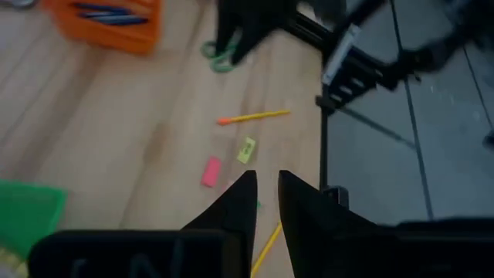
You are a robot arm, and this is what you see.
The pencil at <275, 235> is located 34.7 cm from the end effector's fingertips.
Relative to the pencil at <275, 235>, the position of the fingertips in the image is higher.
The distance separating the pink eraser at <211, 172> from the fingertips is 31.9 cm.
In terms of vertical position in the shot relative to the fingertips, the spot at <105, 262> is further down.
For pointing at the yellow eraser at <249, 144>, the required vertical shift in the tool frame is down.
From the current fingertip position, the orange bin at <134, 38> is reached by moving 19.3 cm left, 7.4 cm up and 33.1 cm forward.
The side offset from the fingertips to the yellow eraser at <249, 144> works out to 1.0 cm left.
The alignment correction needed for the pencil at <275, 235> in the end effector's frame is 3.4 cm right and 24.0 cm down.
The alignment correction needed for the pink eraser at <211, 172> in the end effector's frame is 7.3 cm left and 13.7 cm down.
